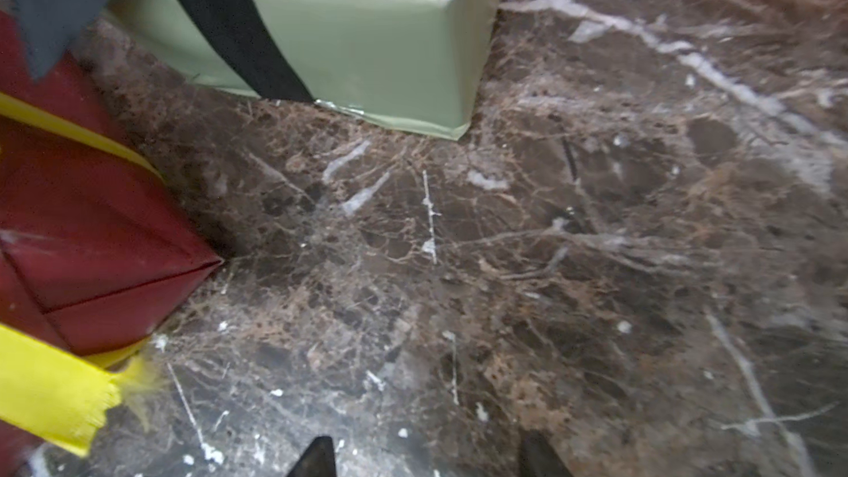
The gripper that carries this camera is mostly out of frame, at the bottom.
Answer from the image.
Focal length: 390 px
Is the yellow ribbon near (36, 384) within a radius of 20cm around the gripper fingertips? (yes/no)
Yes
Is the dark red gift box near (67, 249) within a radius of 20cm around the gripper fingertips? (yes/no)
Yes
